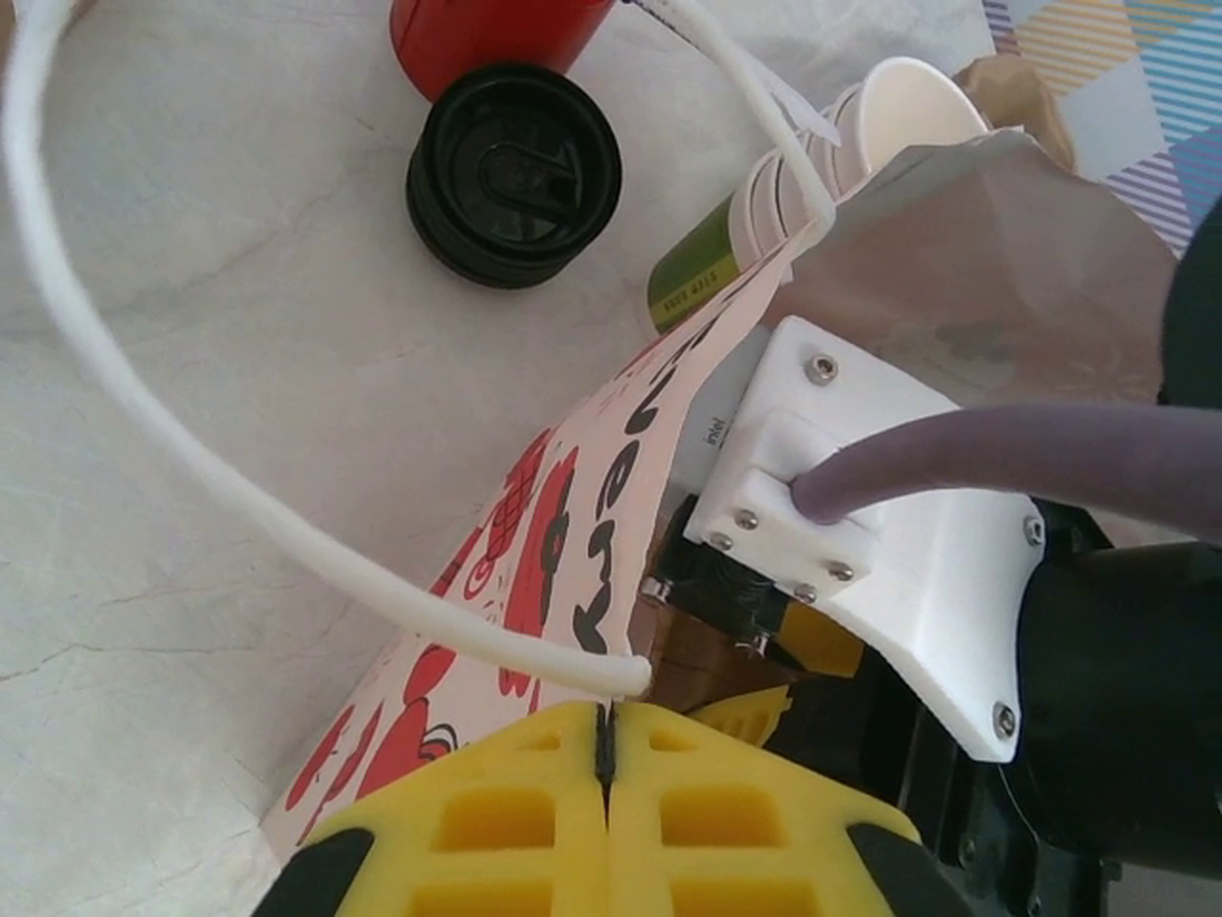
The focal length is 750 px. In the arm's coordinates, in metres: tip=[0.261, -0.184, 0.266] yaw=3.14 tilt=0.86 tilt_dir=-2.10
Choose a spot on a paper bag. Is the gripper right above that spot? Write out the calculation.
Paper bag: pixel (573, 554)
Going straight down, the gripper lands at: (292, 686)
Offset right in the picture ≈ 0.015 m
Offset up in the picture ≈ 0.029 m
Picture right, in the arm's axes = (cos(yaw), sin(yaw)) = (cos(3.14), sin(3.14)) = (-1.000, 0.002)
Picture up, in the arm's axes = (-sin(yaw), cos(yaw)) = (-0.002, -1.000)
Move = offset right * picture right + offset up * picture up = 0.015 * (-1.000, 0.002) + 0.029 * (-0.002, -1.000) = (-0.015, -0.029) m
Goal = tip + move = (0.261, -0.184) + (-0.015, -0.029) = (0.246, -0.213) m
Length of the move = sqrt((-0.015)^2 + (-0.029)^2) = 0.033 m
Lined up (within 0.02 m)? 0.033 >= 0.02, so no
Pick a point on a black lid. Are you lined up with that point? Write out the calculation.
Black lid: pixel (510, 172)
Going straight down, the gripper lands at: (292, 686)
Offset right in the picture ≈ 0.067 m
Offset up in the picture ≈ 0.227 m
Picture right, in the arm's axes = (cos(yaw), sin(yaw)) = (cos(3.14), sin(3.14)) = (-1.000, 0.002)
Picture up, in the arm's axes = (-sin(yaw), cos(yaw)) = (-0.002, -1.000)
Move = offset right * picture right + offset up * picture up = 0.067 * (-1.000, 0.002) + 0.227 * (-0.002, -1.000) = (-0.067, -0.227) m
Goal = tip + move = (0.261, -0.184) + (-0.067, -0.227) = (0.194, -0.411) m
Length of the move = sqrt((-0.067)^2 + (-0.227)^2) = 0.237 m
Lined up (within 0.02 m)? 0.237 >= 0.02, so no
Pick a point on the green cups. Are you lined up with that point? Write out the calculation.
Green cups: pixel (703, 272)
Going straight down, the gripper lands at: (292, 686)
Offset right in the picture ≈ 0.154 m
Offset up in the picture ≈ 0.186 m
Picture right, in the arm's axes = (cos(yaw), sin(yaw)) = (cos(3.14), sin(3.14)) = (-1.000, 0.002)
Picture up, in the arm's axes = (-sin(yaw), cos(yaw)) = (-0.002, -1.000)
Move = offset right * picture right + offset up * picture up = 0.154 * (-1.000, 0.002) + 0.186 * (-0.002, -1.000) = (-0.154, -0.186) m
Goal = tip + move = (0.261, -0.184) + (-0.154, -0.186) = (0.107, -0.370) m
Length of the move = sqrt((-0.154)^2 + (-0.186)^2) = 0.241 m
Lined up (within 0.02 m)? 0.241 >= 0.02, so no
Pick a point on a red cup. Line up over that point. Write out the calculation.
Red cup: pixel (487, 29)
Going straight down, the gripper lands at: (292, 686)
Offset right in the picture ≈ 0.044 m
Offset up in the picture ≈ 0.277 m
Picture right, in the arm's axes = (cos(yaw), sin(yaw)) = (cos(3.14), sin(3.14)) = (-1.000, 0.002)
Picture up, in the arm's axes = (-sin(yaw), cos(yaw)) = (-0.002, -1.000)
Move = offset right * picture right + offset up * picture up = 0.044 * (-1.000, 0.002) + 0.277 * (-0.002, -1.000) = (-0.045, -0.277) m
Goal = tip + move = (0.261, -0.184) + (-0.045, -0.277) = (0.216, -0.461) m
Length of the move = sqrt((-0.045)^2 + (-0.277)^2) = 0.281 m
Already lined up (within 0.02 m)? 0.281 >= 0.02, so no
